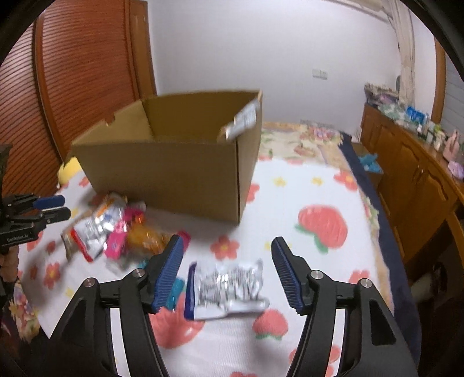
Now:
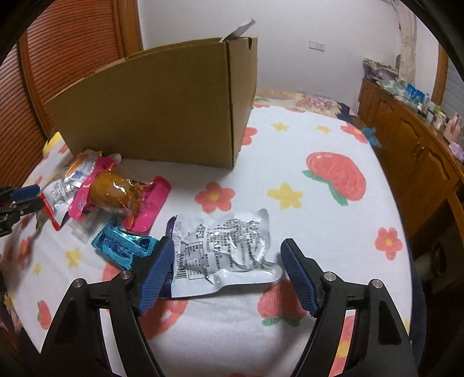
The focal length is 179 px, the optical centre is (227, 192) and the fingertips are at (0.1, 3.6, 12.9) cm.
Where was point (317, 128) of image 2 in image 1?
[312, 181]
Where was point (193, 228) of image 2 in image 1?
[210, 272]
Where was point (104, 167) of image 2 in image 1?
[133, 216]
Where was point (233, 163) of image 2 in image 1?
[239, 220]
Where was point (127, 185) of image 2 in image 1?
[158, 239]
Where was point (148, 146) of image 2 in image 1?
[170, 202]
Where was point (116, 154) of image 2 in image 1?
[141, 202]
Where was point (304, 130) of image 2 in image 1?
[300, 184]
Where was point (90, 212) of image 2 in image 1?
[125, 254]
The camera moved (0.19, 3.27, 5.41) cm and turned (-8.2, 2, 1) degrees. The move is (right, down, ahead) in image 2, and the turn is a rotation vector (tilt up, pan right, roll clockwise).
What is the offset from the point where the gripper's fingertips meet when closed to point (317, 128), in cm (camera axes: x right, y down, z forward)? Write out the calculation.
Same point in image 1: (312, 181)
Lens distortion: too large to triangulate
Depth by eye ≈ 23.3 cm
Right of the camera ≈ 13.7 cm
Down from the camera ≈ -9.5 cm
From the fingertips = (right, down, depth) − fingertips = (13.7, -9.5, 23.3) − (0.1, 3.6, 12.9) = (13.6, -13.1, 10.4) cm
If I closed now, would that point be between the fingertips? no
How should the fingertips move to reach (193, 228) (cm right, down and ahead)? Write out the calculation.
Same point in image 1: (210, 272)
Lens distortion: too large to triangulate
Depth by eye ≈ 12.7 cm
Right of the camera = (x − centre x) × depth ÷ focal length = (193 − 227) × 12.7 ÷ 179 = -2.4 cm
Down from the camera = (y − centre y) × depth ÷ focal length = (228 − 192) × 12.7 ÷ 179 = 2.6 cm
From the fingertips = (right, down, depth) − fingertips = (-2.4, 2.6, 12.7) − (0.1, 3.6, 12.9) = (-2.5, -1.0, -0.2) cm
If I closed now, would that point be between the fingertips? maybe
